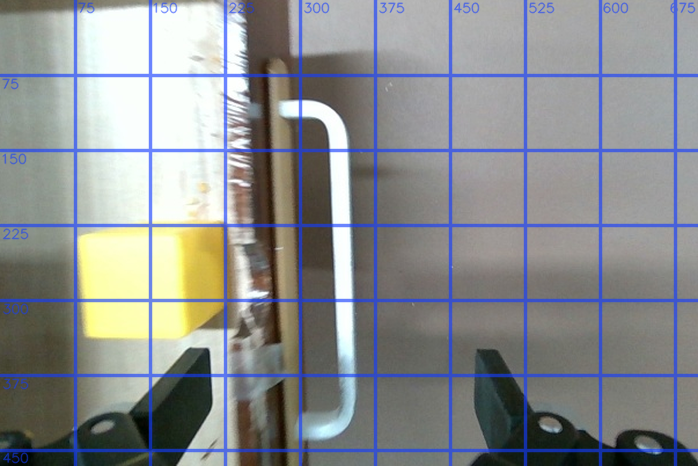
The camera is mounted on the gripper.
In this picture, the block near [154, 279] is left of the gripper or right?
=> left
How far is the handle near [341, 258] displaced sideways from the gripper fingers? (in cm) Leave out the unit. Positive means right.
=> -0.4
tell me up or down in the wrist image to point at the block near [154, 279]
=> up
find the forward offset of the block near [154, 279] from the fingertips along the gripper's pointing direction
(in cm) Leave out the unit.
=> 4.3
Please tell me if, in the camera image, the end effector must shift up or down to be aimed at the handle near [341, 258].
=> up
